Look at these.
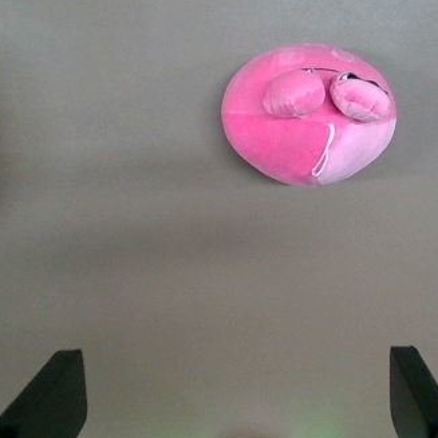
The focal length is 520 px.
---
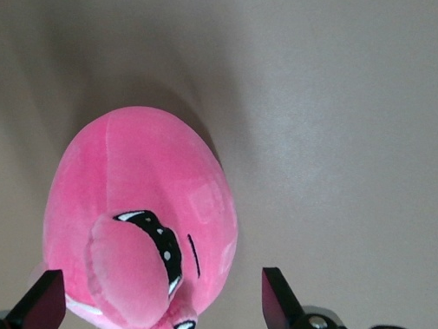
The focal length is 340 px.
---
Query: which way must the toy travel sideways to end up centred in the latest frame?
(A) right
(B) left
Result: A
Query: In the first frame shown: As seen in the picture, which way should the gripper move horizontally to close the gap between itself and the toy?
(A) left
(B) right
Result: B
